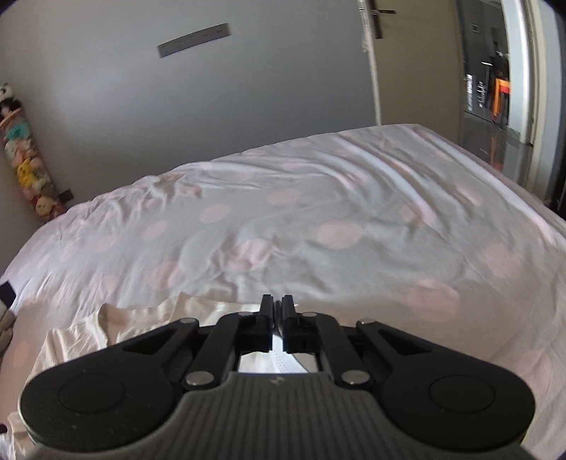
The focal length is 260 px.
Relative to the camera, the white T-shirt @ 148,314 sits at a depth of 14.1 inches.
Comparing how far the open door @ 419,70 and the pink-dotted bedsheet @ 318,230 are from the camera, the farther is the open door.
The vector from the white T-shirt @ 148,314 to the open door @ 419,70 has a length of 69.5 inches.
